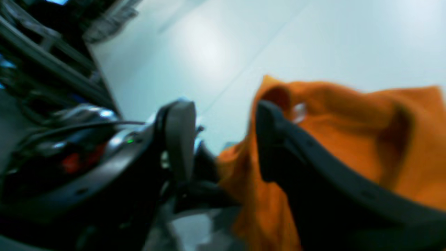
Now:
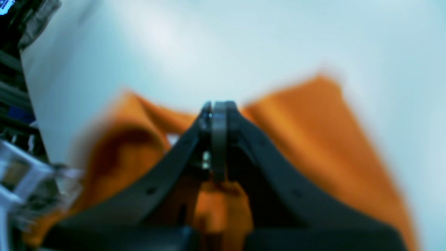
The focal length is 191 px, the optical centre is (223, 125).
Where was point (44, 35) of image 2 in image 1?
[121, 37]
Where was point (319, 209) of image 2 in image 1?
on the gripper
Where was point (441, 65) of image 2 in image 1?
out of view
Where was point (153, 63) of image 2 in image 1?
[234, 70]
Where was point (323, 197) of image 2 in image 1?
on the gripper
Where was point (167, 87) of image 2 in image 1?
[248, 89]
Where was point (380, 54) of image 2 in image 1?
out of view
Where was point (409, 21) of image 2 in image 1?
out of view
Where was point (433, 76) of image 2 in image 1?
out of view
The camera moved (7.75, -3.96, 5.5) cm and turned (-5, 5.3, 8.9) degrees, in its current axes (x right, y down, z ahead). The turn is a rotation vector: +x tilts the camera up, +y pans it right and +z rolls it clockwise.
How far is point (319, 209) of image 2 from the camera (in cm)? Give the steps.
In image 1: it moves with the camera, so can't triangulate
Estimated depth ~ 5.1 cm
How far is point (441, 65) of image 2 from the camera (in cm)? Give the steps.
In image 1: out of view, so can't triangulate
Estimated depth ~ 13.4 cm
